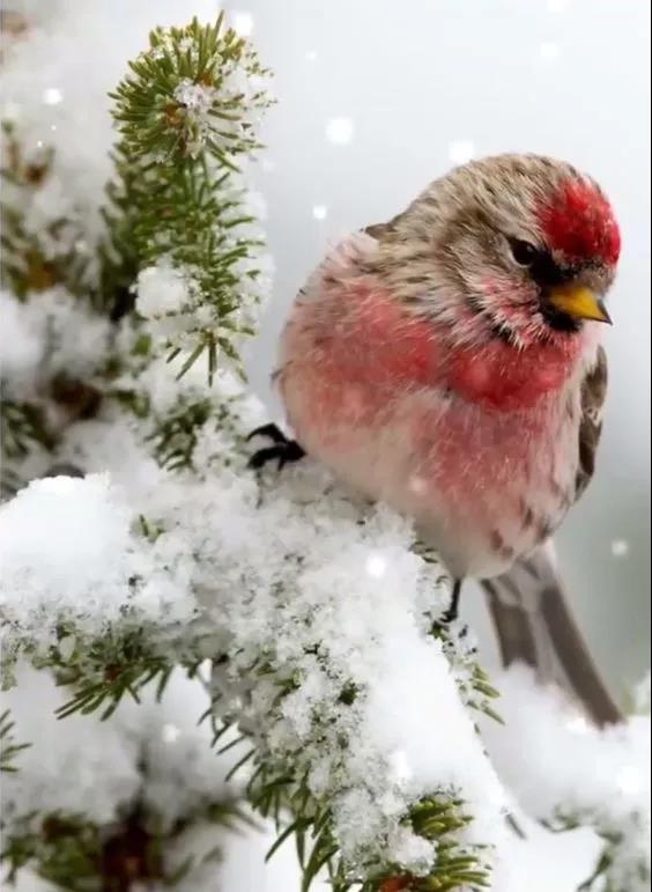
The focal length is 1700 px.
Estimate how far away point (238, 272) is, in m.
0.270
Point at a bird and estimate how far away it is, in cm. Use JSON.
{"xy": [468, 385], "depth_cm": 30.7}
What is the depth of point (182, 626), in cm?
26.7
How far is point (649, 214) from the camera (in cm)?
36.7
